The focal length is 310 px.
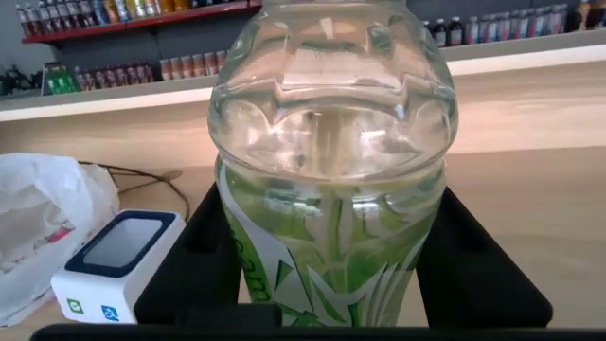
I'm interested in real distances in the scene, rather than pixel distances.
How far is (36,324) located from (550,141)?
726mm

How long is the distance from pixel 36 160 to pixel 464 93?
2.209ft

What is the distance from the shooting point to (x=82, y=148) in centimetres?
68.9

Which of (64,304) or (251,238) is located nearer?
(251,238)

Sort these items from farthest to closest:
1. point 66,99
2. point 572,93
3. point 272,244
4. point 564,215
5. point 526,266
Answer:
1. point 66,99
2. point 572,93
3. point 564,215
4. point 526,266
5. point 272,244

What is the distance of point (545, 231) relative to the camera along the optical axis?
343 millimetres

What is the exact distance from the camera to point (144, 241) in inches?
12.76

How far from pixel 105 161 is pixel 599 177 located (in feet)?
2.905

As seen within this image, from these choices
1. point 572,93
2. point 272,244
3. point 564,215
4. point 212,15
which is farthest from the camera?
point 212,15

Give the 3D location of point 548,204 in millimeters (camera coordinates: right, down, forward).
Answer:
(308, 43, 382)

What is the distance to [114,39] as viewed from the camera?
1.958 m

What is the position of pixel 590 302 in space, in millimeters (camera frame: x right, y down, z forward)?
(250, 115, 265)

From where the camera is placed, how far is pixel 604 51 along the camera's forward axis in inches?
13.51

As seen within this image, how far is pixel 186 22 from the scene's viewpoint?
6.159 feet

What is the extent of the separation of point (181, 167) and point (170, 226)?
0.346 m

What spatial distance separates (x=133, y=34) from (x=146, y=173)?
1726 mm

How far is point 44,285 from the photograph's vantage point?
1.137 ft

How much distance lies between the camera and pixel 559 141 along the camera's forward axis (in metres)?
0.486

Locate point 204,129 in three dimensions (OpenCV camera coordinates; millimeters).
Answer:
(-189, -79, 609)

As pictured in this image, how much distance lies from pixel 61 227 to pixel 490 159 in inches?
27.44

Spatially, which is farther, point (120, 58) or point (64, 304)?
point (120, 58)

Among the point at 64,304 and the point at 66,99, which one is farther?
the point at 66,99

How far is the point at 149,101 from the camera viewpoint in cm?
47.9
